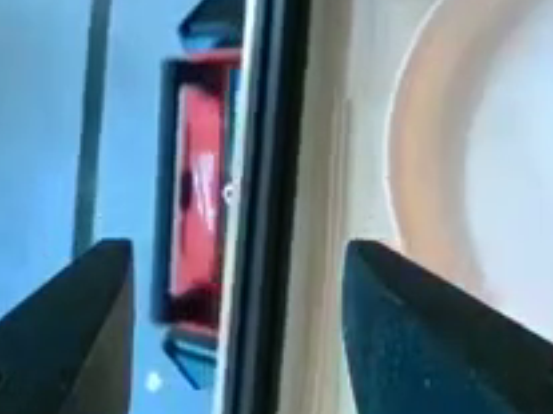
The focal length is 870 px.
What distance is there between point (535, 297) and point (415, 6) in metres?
0.14

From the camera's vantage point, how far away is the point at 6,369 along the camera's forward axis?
0.227 ft

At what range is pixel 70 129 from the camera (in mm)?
2042

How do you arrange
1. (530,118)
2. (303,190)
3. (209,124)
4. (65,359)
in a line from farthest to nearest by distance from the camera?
(209,124), (303,190), (530,118), (65,359)

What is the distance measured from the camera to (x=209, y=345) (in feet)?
3.69

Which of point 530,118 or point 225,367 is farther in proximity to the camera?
point 225,367

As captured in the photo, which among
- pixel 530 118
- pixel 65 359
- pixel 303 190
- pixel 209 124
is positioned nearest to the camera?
pixel 65 359

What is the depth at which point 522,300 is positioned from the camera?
14.29 inches

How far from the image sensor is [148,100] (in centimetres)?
184.7

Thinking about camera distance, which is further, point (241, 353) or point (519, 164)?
point (241, 353)

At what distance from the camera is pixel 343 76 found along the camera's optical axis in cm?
41.9

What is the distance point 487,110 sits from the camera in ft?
1.22

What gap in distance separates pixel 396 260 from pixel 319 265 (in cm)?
33.0

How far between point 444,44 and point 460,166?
0.172 ft

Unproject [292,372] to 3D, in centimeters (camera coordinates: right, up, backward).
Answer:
(0.6, -8.2, -44.4)

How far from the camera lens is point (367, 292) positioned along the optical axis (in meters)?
0.10

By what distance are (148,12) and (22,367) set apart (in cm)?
184.6

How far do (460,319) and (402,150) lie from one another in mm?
299

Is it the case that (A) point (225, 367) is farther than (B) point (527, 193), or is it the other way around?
(A) point (225, 367)

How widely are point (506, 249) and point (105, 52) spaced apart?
1.70 m

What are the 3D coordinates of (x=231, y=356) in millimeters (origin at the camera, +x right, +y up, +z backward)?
(-24, -74, -443)

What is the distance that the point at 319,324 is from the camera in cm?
43.2

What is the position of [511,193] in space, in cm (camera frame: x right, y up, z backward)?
(9.4, 0.6, -36.5)
